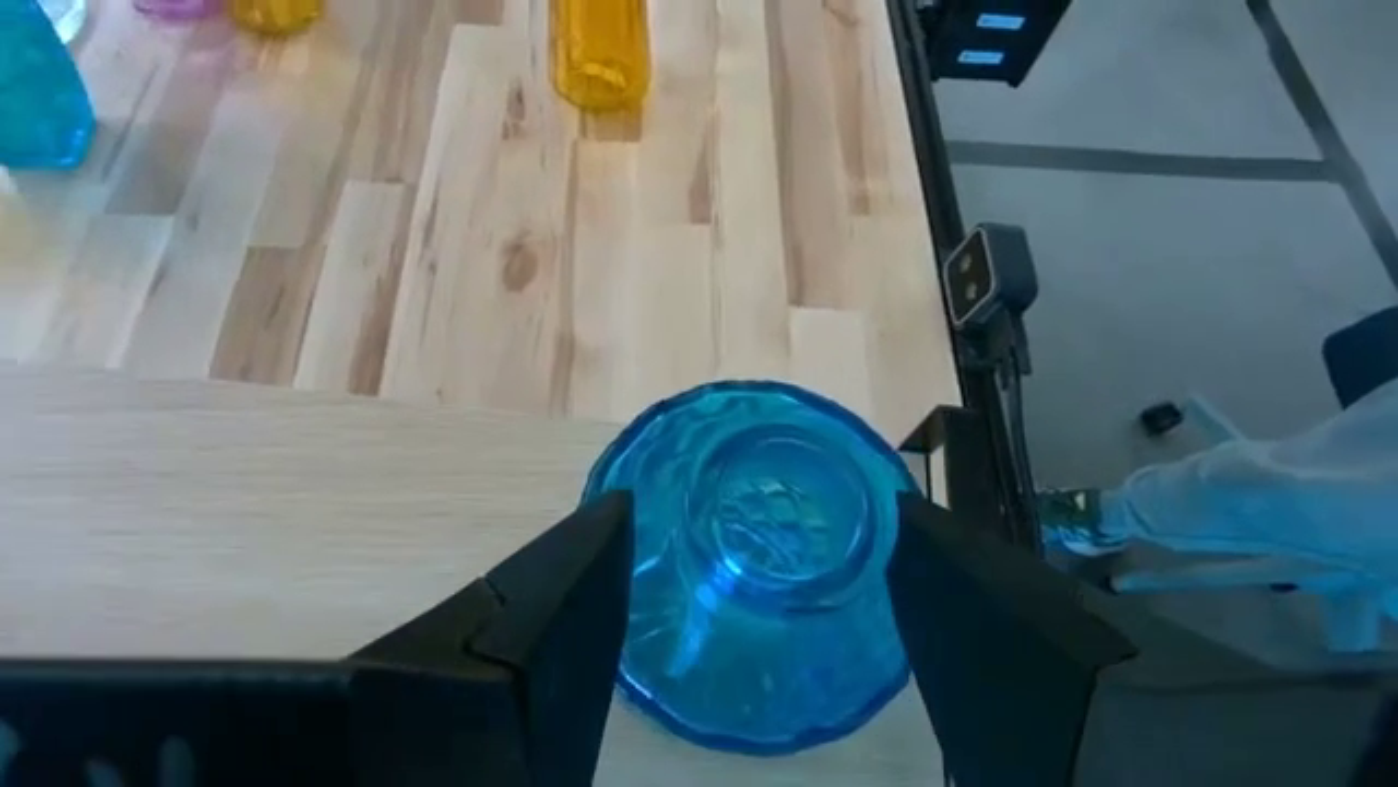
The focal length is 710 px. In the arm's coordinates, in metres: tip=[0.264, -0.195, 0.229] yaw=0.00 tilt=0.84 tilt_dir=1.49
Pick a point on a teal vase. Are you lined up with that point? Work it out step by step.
Teal vase: pixel (752, 556)
Going straight down, the gripper lands at: (768, 523)
Error right in the picture ≈ -0.002 m
Error up in the picture ≈ -0.005 m
Picture right, in the arm's axes = (cos(yaw), sin(yaw)) = (cos(0.00), sin(0.00)) = (1.000, 0.000)
Picture up, in the arm's axes = (-sin(yaw), cos(yaw)) = (0.000, 1.000)
Move = error right * picture right + error up * picture up = -0.002 * (1.000, 0.000) + (-0.005) * (0.000, 1.000) = (-0.002, -0.005) m
Target = tip + move = (0.264, -0.195) + (-0.002, -0.005) = (0.262, -0.200) m
Distance to move = sqrt((-0.002)^2 + (-0.005)^2) = 0.005 m
Lined up (within 0.02 m)? 0.005 < 0.02, so yes
